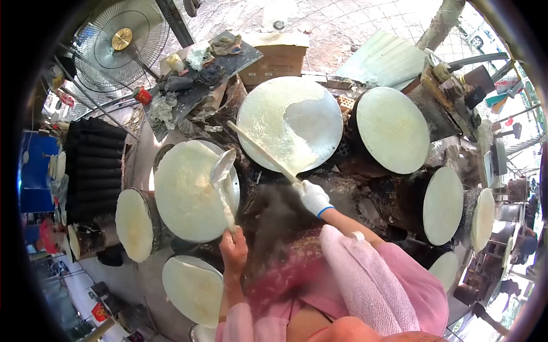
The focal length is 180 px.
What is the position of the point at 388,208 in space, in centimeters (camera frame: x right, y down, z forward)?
(60.8, 16.2, 92.2)

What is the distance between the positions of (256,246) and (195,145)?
3.246 ft

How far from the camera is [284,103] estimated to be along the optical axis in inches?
23.65

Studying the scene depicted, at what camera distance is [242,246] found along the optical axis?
38.0 cm

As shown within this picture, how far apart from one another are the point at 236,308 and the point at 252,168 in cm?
67.3

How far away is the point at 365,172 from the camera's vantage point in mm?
852

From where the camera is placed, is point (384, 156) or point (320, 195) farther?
point (384, 156)

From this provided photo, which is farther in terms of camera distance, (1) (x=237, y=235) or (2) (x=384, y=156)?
(2) (x=384, y=156)

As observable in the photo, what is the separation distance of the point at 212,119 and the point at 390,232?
1261 mm

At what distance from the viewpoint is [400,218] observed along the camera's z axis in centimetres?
81.9

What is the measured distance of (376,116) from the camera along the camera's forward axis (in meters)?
0.594

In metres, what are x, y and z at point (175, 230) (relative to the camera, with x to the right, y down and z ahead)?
(-0.444, 0.191, 0.578)

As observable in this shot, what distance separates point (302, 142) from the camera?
1.962 ft

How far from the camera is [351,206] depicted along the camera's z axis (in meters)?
1.383

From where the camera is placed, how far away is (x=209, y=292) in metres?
0.572

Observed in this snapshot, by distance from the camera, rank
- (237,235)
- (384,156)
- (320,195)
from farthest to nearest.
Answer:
(384,156) → (320,195) → (237,235)

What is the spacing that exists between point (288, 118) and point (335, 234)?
43.1 cm

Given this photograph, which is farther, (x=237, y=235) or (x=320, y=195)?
(x=320, y=195)

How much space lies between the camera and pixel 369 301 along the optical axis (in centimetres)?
16.8

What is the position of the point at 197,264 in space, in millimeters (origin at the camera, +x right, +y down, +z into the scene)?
(-358, 327, 577)

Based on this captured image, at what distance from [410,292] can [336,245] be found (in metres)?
0.170

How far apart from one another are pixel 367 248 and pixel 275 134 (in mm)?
465

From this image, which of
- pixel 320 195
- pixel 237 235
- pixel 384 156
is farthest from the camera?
pixel 384 156
